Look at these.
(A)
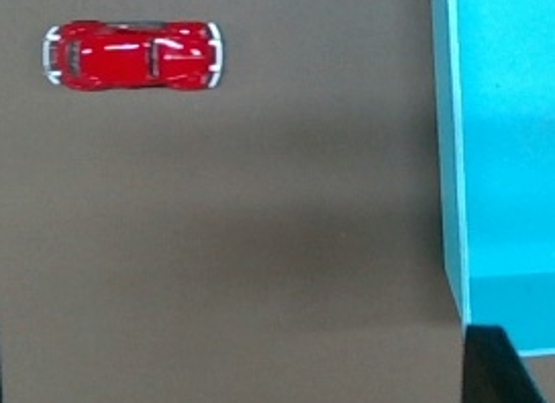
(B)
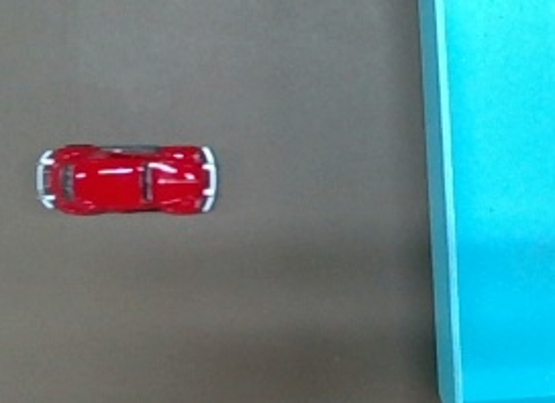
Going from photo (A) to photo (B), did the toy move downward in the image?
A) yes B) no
A
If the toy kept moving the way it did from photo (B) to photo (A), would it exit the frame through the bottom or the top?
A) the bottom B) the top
B
